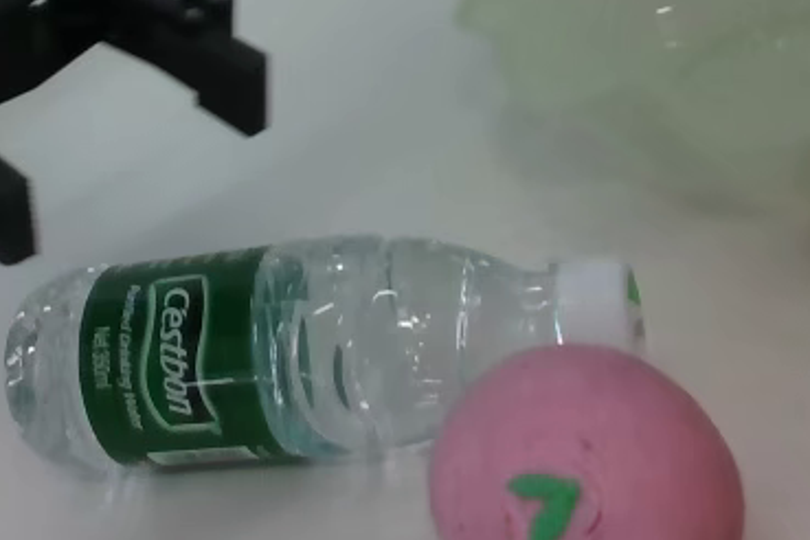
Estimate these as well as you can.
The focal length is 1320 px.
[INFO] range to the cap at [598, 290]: 35 cm.
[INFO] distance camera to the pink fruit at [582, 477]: 28 cm.
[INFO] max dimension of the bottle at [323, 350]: 18 cm.
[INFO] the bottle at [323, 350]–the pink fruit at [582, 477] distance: 9 cm.
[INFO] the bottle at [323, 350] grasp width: 6 cm.
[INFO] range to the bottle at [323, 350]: 36 cm.
